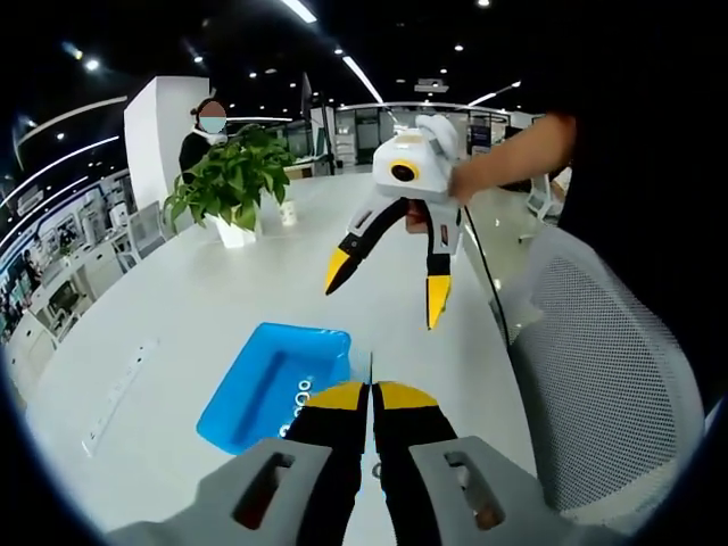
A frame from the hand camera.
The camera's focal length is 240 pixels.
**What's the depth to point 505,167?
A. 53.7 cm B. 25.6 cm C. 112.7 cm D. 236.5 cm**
B

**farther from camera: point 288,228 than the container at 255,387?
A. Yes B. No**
A

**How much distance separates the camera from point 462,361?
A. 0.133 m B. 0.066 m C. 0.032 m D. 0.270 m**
D

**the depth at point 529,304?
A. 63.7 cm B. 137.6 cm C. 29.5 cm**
C

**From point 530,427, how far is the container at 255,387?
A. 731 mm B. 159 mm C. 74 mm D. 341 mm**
D

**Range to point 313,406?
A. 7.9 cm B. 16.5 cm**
A

